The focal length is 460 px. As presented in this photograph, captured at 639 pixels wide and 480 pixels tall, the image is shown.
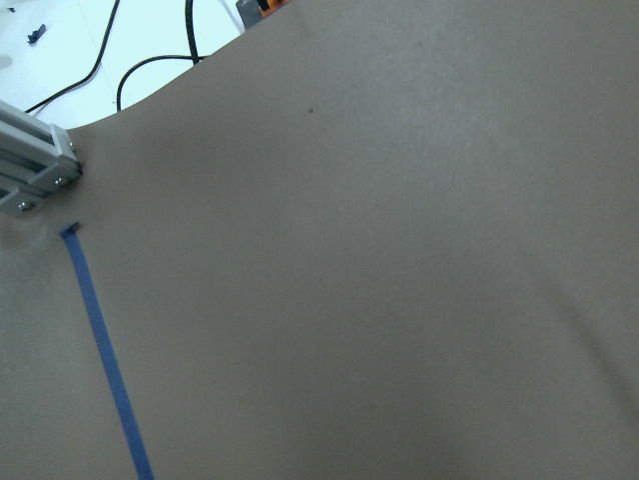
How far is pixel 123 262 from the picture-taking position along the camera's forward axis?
12.59 inches

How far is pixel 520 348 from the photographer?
0.253 metres

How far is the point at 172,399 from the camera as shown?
0.294 meters

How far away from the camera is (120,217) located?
32.7 centimetres

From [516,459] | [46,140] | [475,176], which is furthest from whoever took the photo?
[46,140]

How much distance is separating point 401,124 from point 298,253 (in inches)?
4.12

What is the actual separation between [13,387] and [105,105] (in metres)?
0.285

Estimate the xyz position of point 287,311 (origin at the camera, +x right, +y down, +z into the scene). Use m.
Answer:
(-0.021, 0.045, 0.287)

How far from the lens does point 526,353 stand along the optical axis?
25.1 cm

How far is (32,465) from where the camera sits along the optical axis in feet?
1.010

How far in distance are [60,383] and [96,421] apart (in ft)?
0.126

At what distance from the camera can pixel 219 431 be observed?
11.14 inches

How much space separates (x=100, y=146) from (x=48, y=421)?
19.5cm

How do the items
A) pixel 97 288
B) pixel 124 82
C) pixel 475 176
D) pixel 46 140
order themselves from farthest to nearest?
pixel 124 82
pixel 46 140
pixel 97 288
pixel 475 176

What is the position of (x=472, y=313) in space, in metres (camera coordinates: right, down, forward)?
(0.086, 0.042, 0.261)

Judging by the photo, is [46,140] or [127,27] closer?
[46,140]

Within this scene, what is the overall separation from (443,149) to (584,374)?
0.147 m

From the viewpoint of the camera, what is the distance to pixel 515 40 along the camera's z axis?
28.6cm

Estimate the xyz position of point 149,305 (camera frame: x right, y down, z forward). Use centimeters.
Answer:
(-11.5, 4.5, 30.9)

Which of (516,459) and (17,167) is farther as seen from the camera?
(17,167)

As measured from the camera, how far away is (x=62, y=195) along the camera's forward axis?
34.2cm

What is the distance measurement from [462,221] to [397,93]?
0.307 ft

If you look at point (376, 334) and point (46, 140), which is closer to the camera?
point (376, 334)
